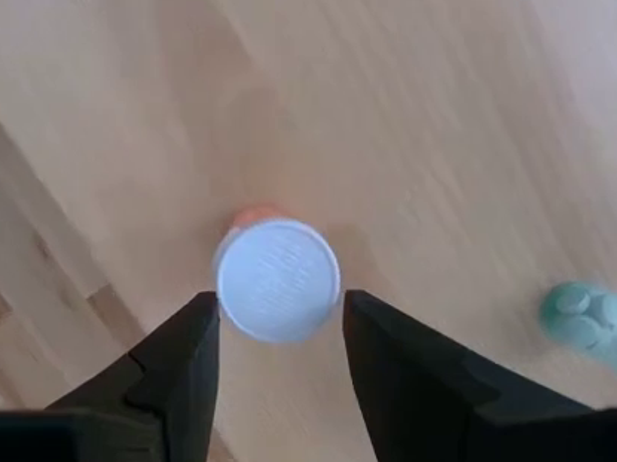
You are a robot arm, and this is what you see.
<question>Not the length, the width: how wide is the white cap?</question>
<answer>Around 2.5 cm.</answer>
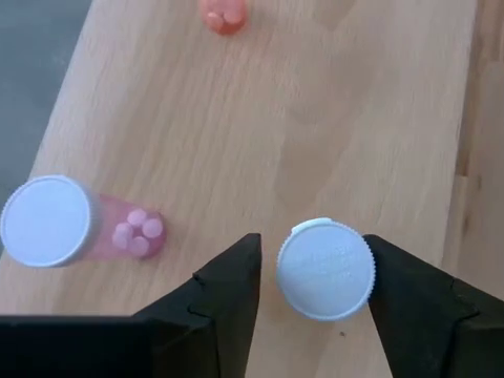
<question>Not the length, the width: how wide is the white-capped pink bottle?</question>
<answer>Around 2.2 cm.</answer>
